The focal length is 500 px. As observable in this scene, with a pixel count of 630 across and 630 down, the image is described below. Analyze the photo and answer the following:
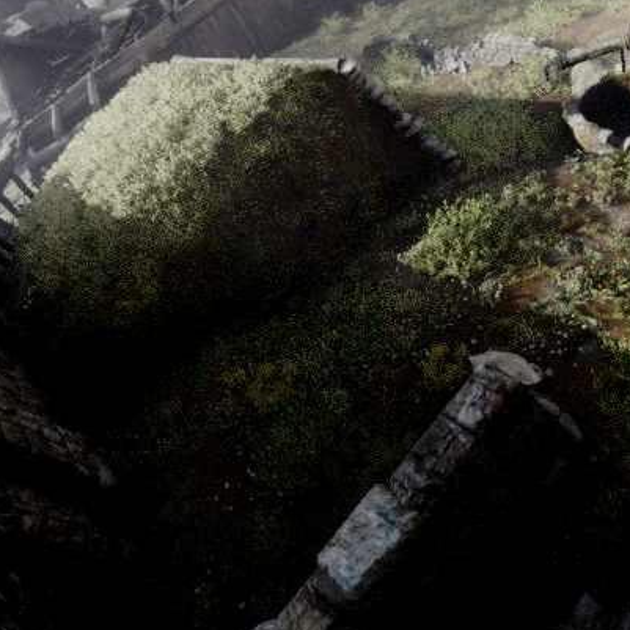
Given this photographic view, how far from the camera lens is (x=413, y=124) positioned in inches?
403

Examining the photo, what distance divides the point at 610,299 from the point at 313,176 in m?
5.51

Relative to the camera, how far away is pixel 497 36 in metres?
13.7

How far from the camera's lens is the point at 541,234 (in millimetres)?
8107

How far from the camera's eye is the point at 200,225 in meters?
9.10

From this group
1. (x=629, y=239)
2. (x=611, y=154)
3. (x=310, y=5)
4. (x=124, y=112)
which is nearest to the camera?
(x=629, y=239)

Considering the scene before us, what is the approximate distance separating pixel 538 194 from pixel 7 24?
43871 mm

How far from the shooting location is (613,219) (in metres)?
7.99

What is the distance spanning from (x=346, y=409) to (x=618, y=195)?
5923 millimetres

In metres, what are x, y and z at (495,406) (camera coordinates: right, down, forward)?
(1.43, 0.72, 3.83)

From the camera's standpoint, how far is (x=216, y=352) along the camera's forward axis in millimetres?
8830

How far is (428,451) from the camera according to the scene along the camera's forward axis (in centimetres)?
388

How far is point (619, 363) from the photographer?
19.8 feet

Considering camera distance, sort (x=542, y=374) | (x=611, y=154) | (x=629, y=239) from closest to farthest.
(x=542, y=374) < (x=629, y=239) < (x=611, y=154)

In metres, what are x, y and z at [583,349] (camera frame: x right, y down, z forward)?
(3.58, 0.47, 6.44)

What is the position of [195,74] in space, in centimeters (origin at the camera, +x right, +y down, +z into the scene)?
(-268, -545, 1193)

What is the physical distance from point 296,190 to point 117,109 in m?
6.49

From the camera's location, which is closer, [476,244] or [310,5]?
[476,244]

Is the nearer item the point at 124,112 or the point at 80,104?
the point at 124,112

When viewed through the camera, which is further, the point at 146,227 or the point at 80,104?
the point at 80,104

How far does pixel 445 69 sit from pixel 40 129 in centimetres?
2000

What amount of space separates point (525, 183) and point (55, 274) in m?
9.28

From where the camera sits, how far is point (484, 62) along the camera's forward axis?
14.5 meters
